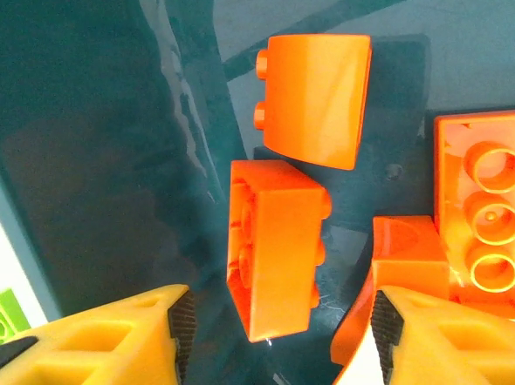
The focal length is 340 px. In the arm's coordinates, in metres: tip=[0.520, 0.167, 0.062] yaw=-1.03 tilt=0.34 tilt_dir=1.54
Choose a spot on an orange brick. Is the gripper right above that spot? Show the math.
Orange brick: pixel (275, 250)
Where the gripper would land: (289, 290)
Gap right in the image ≈ -0.004 m
Gap up in the image ≈ 0.013 m
Image right, in the arm's axes = (cos(yaw), sin(yaw)) = (cos(-1.03), sin(-1.03)) = (0.515, -0.857)
Image up, in the arm's axes = (-sin(yaw), cos(yaw)) = (0.857, 0.515)
Move = gap right · image right + gap up · image up = -0.004 · (0.515, -0.857) + 0.013 · (0.857, 0.515) = (0.009, 0.010) m
New position = tip + move = (0.520, 0.167) + (0.009, 0.010) = (0.529, 0.177) m
Length of the move = √(0.009² + 0.010²) = 0.013 m
Lined up (within 0.02 m)? 0.013 < 0.02, so yes
